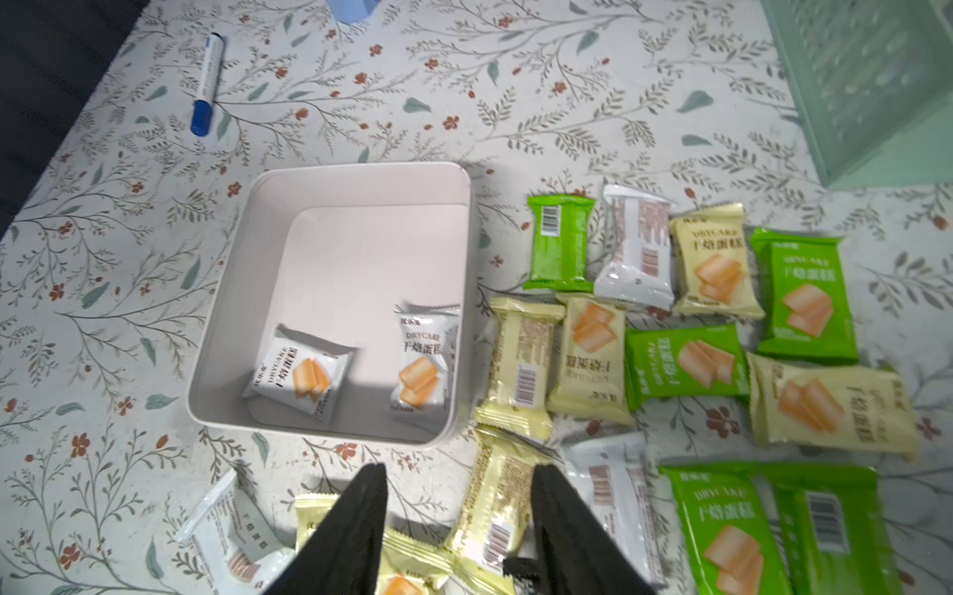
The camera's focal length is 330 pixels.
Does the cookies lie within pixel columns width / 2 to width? Yes
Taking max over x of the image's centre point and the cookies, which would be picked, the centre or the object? The object
